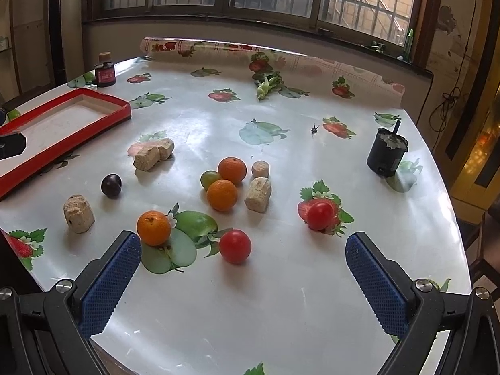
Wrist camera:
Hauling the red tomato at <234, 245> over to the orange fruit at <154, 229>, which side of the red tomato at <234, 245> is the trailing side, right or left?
Right.

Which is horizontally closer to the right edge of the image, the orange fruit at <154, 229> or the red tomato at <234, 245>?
The red tomato.

